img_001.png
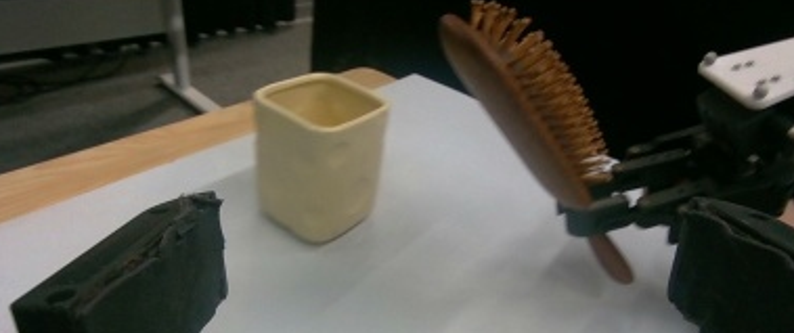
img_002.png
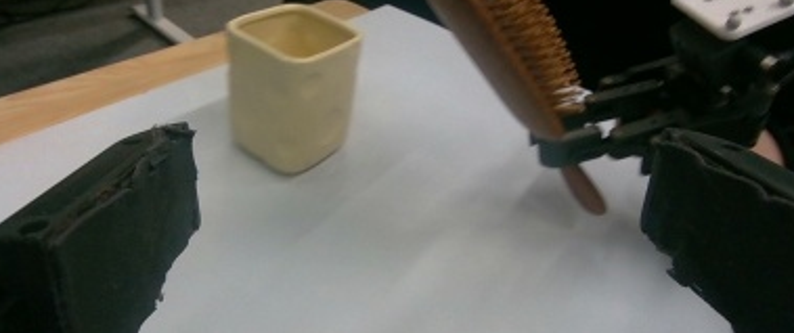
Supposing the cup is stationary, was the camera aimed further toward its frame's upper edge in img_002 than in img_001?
no
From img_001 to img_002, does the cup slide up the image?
yes
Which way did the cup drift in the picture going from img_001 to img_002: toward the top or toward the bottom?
toward the top
